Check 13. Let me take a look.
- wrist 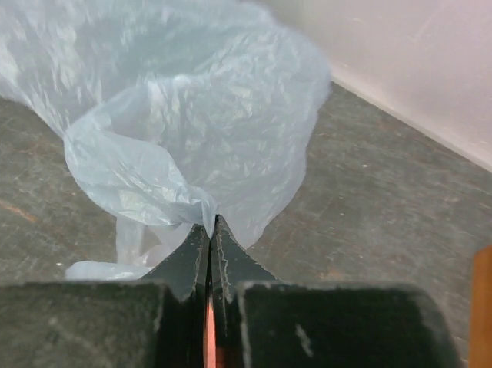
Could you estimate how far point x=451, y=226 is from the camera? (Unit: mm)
472 mm

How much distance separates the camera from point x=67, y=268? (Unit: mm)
402 mm

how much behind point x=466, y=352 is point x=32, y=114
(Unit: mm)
158 mm

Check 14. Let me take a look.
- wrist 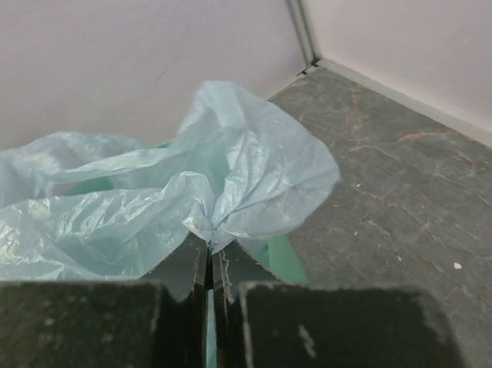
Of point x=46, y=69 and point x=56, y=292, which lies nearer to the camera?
point x=56, y=292

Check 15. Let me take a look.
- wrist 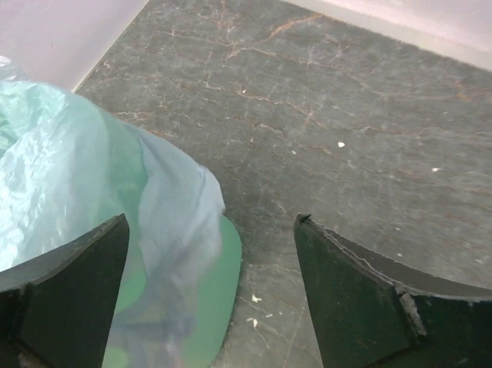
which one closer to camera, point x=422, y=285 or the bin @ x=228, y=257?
point x=422, y=285

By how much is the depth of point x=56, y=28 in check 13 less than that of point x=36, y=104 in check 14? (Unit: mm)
367 mm

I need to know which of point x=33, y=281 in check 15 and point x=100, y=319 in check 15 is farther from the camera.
point x=100, y=319 in check 15

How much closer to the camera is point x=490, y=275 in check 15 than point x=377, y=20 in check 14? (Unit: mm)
223 mm

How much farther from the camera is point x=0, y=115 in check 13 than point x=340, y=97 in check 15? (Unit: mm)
118 mm

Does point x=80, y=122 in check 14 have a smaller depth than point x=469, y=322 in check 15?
no

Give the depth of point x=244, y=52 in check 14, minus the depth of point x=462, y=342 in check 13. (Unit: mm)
321 mm

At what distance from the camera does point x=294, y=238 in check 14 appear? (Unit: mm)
475 mm

